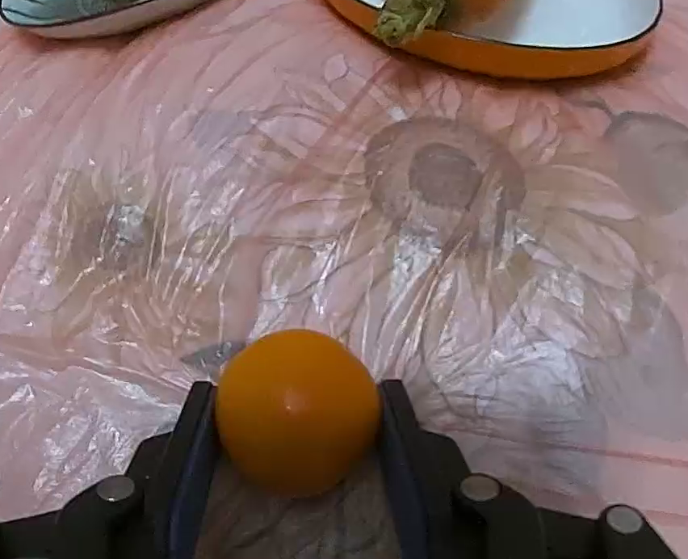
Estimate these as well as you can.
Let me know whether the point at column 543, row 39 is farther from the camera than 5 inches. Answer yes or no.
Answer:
Yes.
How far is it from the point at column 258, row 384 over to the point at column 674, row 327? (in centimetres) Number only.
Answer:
11.7
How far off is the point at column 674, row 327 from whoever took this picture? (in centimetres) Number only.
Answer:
12.2
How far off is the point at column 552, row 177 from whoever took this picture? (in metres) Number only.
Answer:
0.147
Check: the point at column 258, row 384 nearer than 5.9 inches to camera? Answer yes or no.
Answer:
Yes.
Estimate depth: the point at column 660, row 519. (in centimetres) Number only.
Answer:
10.0
